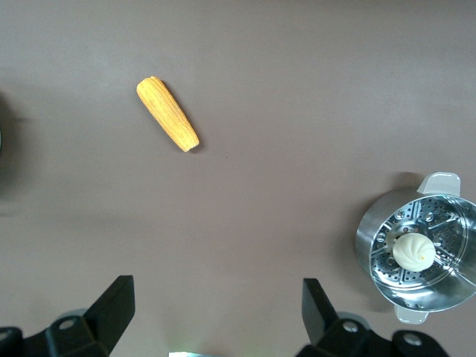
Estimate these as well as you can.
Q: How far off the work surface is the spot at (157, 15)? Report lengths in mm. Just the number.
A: 0
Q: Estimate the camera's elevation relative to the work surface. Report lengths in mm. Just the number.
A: 586
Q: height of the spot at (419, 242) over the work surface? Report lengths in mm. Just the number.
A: 43
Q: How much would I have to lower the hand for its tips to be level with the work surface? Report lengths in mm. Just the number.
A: 438
